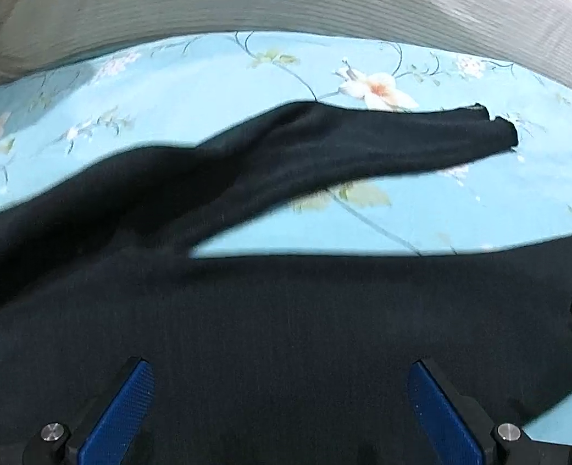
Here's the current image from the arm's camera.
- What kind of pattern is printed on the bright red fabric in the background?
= The patterned fabric is light blue, not red.
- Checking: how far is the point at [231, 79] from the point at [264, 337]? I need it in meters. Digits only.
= 0.331
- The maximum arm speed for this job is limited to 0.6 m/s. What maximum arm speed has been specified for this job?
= The specified maximum arm speed is 0.6 m/s.
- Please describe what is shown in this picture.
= A dark garment lies spread across a floral-patterned fabric surface, with two gripper jaws visible at the lower edge.
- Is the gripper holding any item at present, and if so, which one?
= The gripper does not appear to be holding anything.
